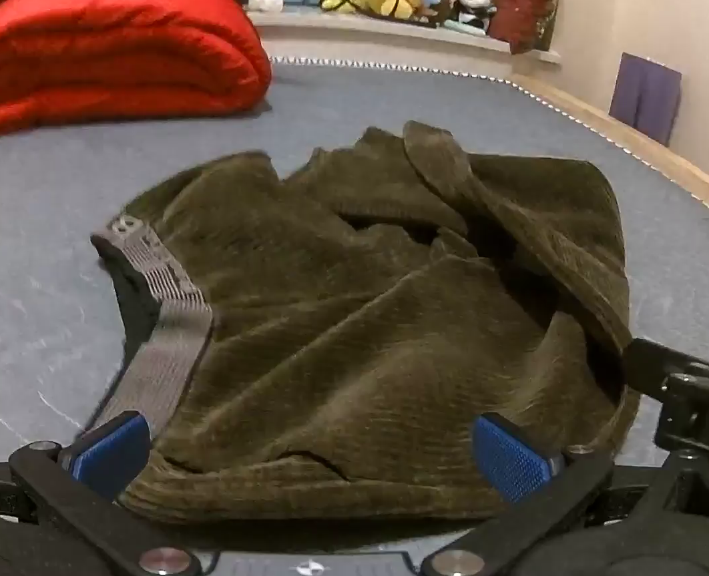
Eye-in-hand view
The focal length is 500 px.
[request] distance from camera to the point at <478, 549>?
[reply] About 6.2 centimeters from the camera.
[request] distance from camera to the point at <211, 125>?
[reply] About 79.8 centimeters from the camera.
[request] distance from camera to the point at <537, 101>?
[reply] About 130.3 centimeters from the camera.
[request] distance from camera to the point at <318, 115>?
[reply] About 89.6 centimeters from the camera.
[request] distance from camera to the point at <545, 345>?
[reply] About 40.0 centimeters from the camera.
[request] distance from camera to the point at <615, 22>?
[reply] About 136.3 centimeters from the camera.
